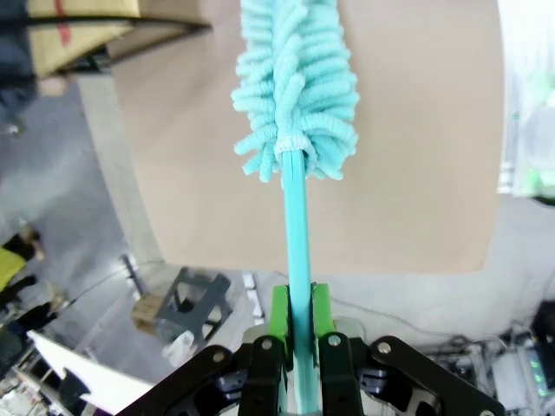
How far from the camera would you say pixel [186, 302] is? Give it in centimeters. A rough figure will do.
Pixel [186, 302] sits about 194cm away.

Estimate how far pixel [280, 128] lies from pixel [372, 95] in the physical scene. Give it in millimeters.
That's roughly 296mm.

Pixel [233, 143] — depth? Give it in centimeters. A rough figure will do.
45cm, roughly.

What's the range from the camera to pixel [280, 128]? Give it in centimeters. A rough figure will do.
Roughly 13cm from the viewpoint.

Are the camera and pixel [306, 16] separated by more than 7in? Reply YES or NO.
NO.

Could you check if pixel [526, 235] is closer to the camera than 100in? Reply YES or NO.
YES.

